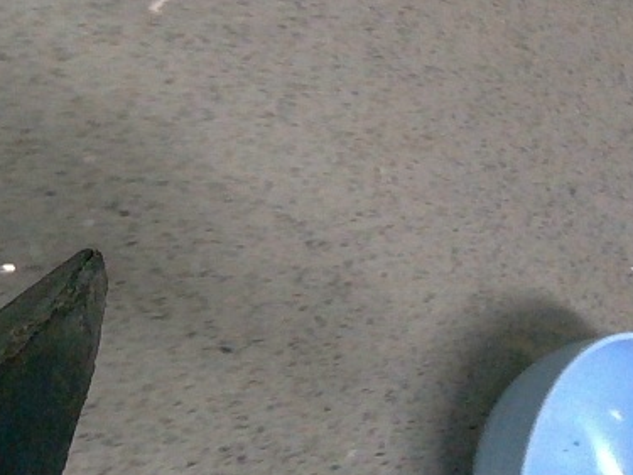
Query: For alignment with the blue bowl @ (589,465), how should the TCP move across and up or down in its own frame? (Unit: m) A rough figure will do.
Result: 0.12 m right, 0.20 m down
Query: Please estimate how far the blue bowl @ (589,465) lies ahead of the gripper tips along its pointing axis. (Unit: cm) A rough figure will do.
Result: 12 cm
